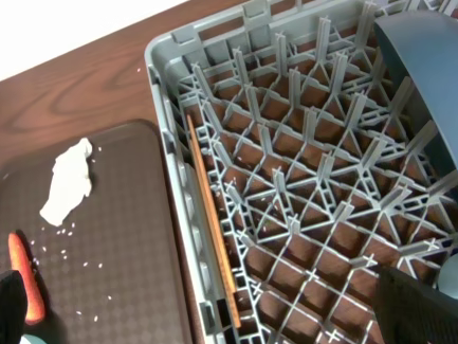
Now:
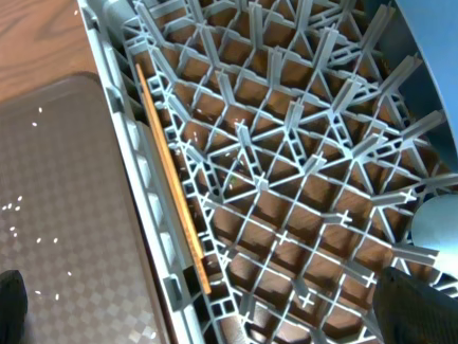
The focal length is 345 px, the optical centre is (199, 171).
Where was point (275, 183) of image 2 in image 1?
[306, 228]
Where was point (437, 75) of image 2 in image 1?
[447, 136]
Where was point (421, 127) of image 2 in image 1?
[444, 184]
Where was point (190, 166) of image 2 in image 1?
[229, 207]
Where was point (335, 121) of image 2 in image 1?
[364, 175]
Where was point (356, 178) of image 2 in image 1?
[385, 229]
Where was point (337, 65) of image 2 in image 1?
[367, 125]
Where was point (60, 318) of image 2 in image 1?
[97, 339]
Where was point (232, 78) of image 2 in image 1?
[271, 132]
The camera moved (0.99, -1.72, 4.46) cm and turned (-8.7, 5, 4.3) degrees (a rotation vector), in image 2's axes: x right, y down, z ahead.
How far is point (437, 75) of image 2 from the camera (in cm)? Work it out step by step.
Same point in image 1: (447, 136)
Lens distortion: small
Corrected for the turn = (447, 136) rotated by (8.7, -5, -4.3) degrees = (405, 68)
Shift in x = 405 − 437 = -32 px
Pixels from centre = 405 − 199 = 206 px
Depth = (focal length × move right − pixels from centre × move ahead) / shift = (345 × 0.99 − 206 × 4.46) / (-32) = (341.55 − 918.76) / (-32) = -577.21 / (-32) = 18.0 cm
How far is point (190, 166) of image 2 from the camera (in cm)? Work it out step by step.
Same point in image 1: (229, 207)
Lens distortion: small
Corrected for the turn = (229, 207) rotated by (8.7, -5, -4.3) degrees = (199, 153)
Shift in y = 153 − 166 = -13 px
Pixels from centre = 153 − 171 = -18 px
Depth = (focal length × move down − pixels from centre × move ahead) / shift = (345 × (-1.72) − (-18) × 4.46) / (-13) = (-593.4 − (-80.28)) / (-13) = -513.12 / (-13) = 39.5 cm
